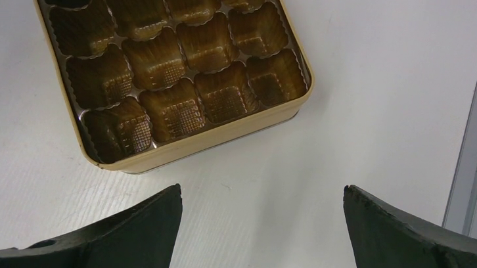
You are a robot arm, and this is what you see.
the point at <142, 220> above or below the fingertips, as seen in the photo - below
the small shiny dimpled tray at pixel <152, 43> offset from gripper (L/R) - left 9.0 cm
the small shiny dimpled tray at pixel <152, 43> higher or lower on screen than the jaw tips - higher
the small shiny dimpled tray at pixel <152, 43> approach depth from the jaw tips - 13.8 cm
